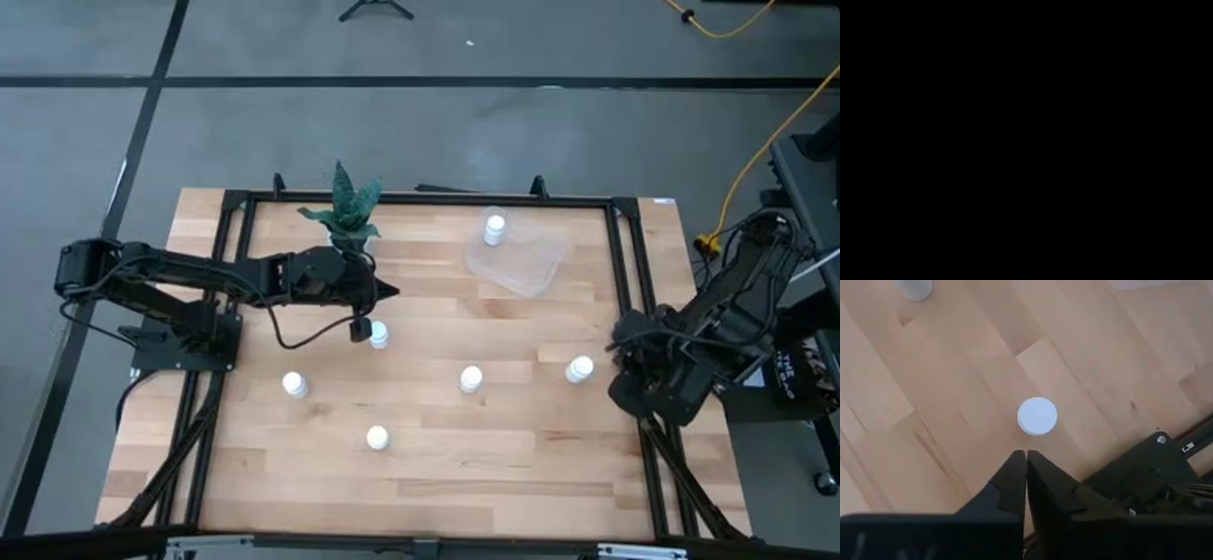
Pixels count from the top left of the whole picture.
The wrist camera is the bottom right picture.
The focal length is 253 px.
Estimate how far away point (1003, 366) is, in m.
0.304
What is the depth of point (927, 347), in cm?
30.2
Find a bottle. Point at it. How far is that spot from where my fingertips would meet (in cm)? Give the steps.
Where the fingertips would meet: pixel (1024, 462), depth ≈ 10.9 cm
Bottle: pixel (1038, 415), depth ≈ 24.0 cm
Forward = object depth - fingertip depth = 24.0 - 10.9 = 13.1 cm
Right of the fingertips ≈ 2.6 cm
Down from the fingertips ≈ -2.2 cm
Distance = √(forward² + right² + down²) = √(13.1² + 2.6² + (-2.2)²) = 13.5 cm
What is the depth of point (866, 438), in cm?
30.4
